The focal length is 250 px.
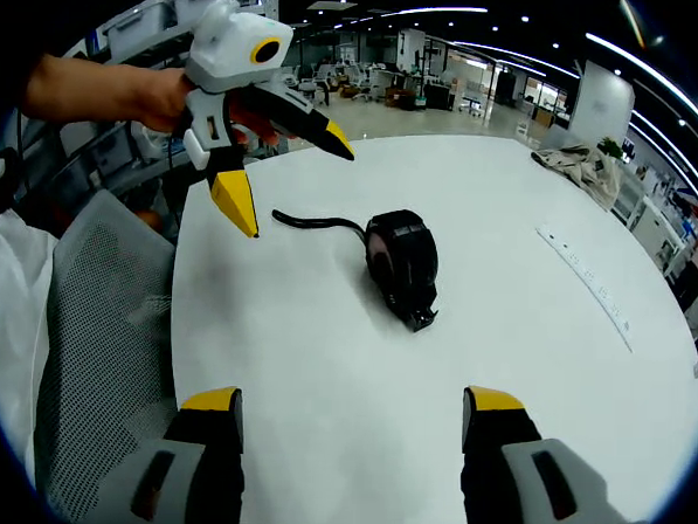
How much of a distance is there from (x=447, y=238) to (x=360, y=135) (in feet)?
9.059

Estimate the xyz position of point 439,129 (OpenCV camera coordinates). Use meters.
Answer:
(1.277, -1.931, 3.038)

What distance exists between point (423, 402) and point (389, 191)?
0.332 meters

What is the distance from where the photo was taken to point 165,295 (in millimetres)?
281

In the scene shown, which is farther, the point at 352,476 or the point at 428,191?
the point at 428,191

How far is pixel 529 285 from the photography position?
0.268 metres

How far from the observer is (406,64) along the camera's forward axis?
380.4 cm

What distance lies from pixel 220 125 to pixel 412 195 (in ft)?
1.064

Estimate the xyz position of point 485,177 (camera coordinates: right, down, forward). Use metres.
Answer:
(0.308, -0.197, 0.478)

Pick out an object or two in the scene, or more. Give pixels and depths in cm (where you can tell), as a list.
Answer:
- grey mesh chair (94, 338)
- tape measure (402, 261): 20.2 cm

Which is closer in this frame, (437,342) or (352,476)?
(352,476)

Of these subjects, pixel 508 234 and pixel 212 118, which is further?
pixel 508 234

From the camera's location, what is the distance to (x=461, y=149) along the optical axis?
59.3 centimetres

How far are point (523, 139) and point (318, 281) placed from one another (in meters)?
5.057

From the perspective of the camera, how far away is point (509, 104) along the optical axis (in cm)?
428.9

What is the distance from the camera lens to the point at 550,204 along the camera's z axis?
0.429 meters

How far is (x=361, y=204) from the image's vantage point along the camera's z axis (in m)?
0.381

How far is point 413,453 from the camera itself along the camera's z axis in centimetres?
15.3
